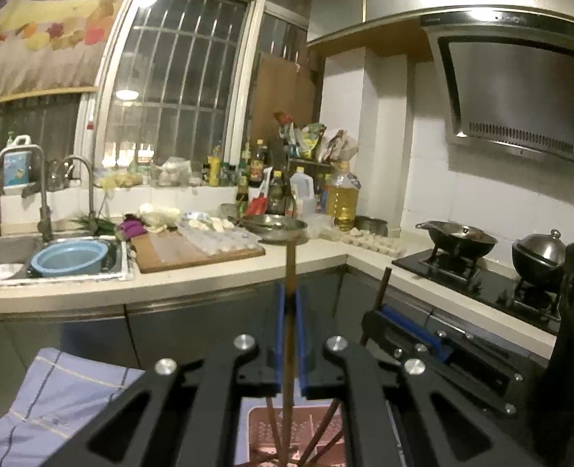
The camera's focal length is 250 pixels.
The range from the camera to point (174, 307) is 55.2 cm.
The estimated distance from the metal bowl at pixel (274, 224) to the pink perforated basket at pixel (260, 430) is 76.5 cm.
Behind the L-shaped counter at pixel (203, 279), at a greater camera distance, sits the cutting board at pixel (195, 251), by 10.7 cm.
In this image, the depth of point (253, 204) is roughly 112.7 cm.
From where the picture was taken, the metal bowl at pixel (274, 224) is about 96.0 cm away.
From the lens, point (116, 322) is about 46.5 cm away.
The camera sees the pink perforated basket at pixel (260, 430) at a depth of 25.2 cm.
The distance between the camera and point (144, 60) comes out to 87.7 cm.
